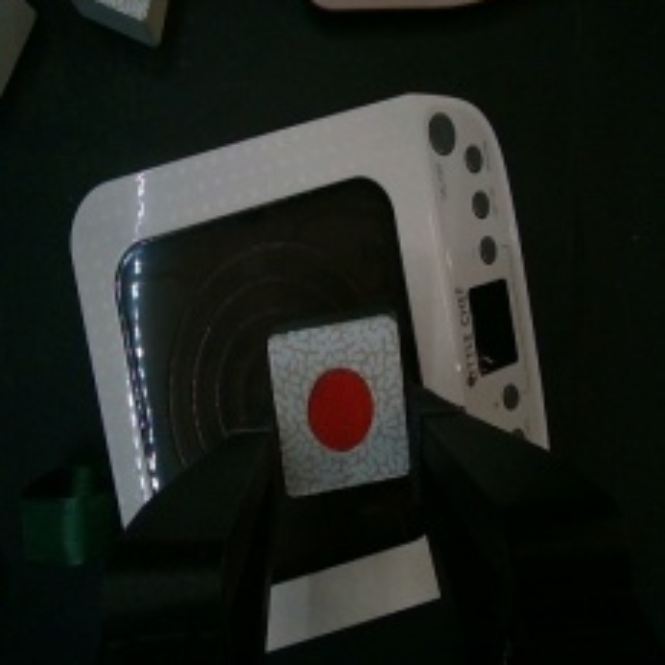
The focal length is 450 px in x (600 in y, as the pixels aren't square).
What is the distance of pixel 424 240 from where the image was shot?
15.7 centimetres

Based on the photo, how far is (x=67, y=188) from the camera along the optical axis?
0.174 m

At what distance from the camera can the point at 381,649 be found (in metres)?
0.174

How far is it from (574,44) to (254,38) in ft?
0.406

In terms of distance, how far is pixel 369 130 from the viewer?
6.15 inches

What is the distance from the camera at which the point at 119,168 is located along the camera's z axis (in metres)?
0.173

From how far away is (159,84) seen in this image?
0.567ft

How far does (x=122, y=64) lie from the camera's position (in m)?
0.173

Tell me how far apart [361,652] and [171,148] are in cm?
16.4

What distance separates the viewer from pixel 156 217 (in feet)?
0.516

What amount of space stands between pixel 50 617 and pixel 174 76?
0.168 metres

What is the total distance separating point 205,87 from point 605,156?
0.514ft

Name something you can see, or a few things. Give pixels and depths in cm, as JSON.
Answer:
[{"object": "white kitchen scale", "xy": [136, 283], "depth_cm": 15.8}]

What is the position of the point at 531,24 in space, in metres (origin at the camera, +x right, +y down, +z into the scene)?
(0.077, -0.090, 0.174)

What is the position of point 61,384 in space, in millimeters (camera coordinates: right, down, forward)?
(-107, 15, 177)
